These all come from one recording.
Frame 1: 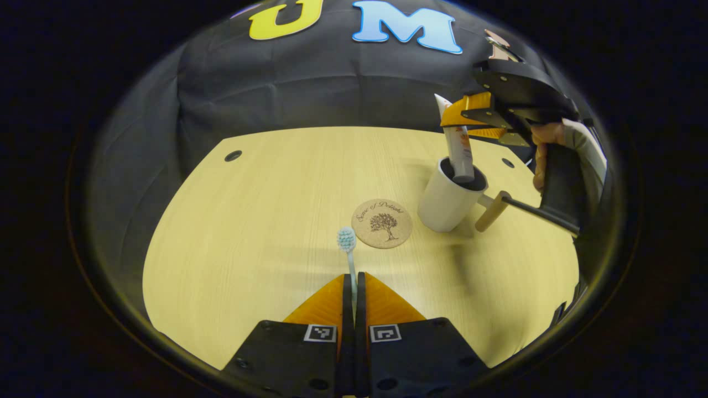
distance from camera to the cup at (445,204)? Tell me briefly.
Roughly 25.3 centimetres.
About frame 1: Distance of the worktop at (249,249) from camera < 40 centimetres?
Yes.
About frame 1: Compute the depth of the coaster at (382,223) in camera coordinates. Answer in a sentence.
It's about 31.3 centimetres away.
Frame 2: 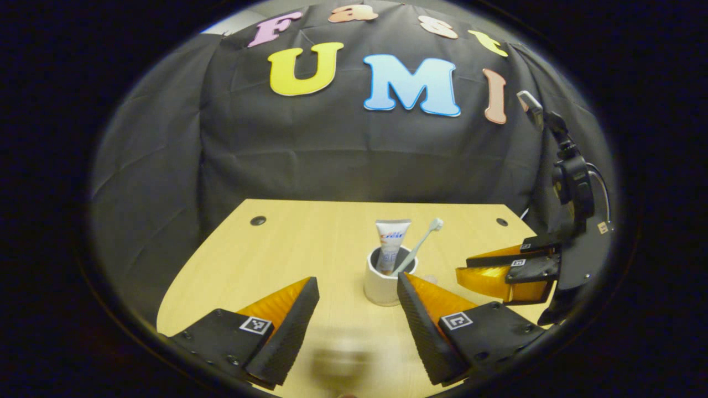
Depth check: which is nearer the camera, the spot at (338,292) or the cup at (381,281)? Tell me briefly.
the cup at (381,281)
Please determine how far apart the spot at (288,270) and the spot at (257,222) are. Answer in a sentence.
They're about 30.8 centimetres apart.
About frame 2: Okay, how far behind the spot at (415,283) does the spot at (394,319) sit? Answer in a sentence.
I'd say 17.3 centimetres.
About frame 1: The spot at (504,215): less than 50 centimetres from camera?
Yes.
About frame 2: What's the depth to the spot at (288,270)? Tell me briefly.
Somewhere near 42.1 centimetres.
